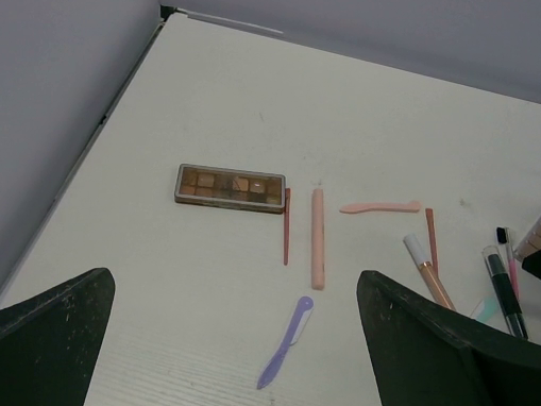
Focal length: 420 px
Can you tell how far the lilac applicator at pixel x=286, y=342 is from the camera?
0.402 metres
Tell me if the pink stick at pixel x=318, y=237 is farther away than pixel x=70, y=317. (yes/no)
yes
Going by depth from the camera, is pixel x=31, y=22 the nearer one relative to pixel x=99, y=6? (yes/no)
yes
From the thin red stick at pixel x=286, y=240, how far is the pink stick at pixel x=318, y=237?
0.037 metres
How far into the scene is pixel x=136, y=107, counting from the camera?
0.561 metres
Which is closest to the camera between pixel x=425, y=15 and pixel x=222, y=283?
pixel x=222, y=283
